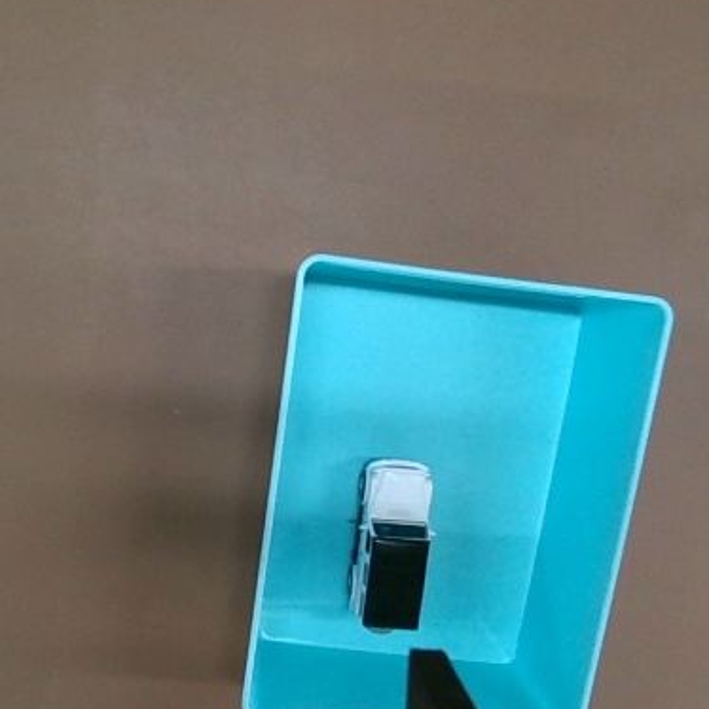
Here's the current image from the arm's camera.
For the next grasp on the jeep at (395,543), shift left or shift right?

right

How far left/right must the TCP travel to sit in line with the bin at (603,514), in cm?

right by 26.0 cm

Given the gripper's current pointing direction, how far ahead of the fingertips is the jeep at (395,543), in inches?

14.1 in

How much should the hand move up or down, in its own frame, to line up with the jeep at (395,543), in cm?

down by 8.5 cm

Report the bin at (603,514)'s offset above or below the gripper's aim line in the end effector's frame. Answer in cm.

down by 5.8 cm

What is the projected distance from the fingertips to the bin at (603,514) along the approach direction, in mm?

333 mm

